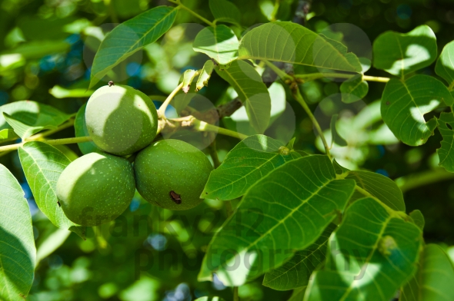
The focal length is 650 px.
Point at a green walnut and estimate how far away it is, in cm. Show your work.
Pixel: (171, 174)
Opposite edges: (134, 165), (205, 182)
Span in the image = √((205 - 134)² + (182 - 165)²) = 73 px
Actual span ≈ 4.4 cm
Depth = focal length · actual span / span in the image = 650 · 4.4 / 73 = 39.2 cm
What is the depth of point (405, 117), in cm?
38.9
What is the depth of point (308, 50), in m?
0.36
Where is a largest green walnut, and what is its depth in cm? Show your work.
Pixel: (95, 188)
Opposite edges: (61, 208), (131, 167)
Span in the image = √((131 - 61)² + (208 - 167)²) = 81 px
Actual span ≈ 4.7 cm
Depth = focal length · actual span / span in the image = 650 · 4.7 / 81 = 37.7 cm
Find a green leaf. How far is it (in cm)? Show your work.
Pixel: (277, 219)
Opposite edges: (198, 279), (334, 172)
Span in the image = √((334 - 198)² + (279 - 172)²) = 173 px
Actual span ≈ 8.1 cm
Depth = focal length · actual span / span in the image = 650 · 8.1 / 173 = 30.4 cm
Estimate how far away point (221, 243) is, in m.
0.29
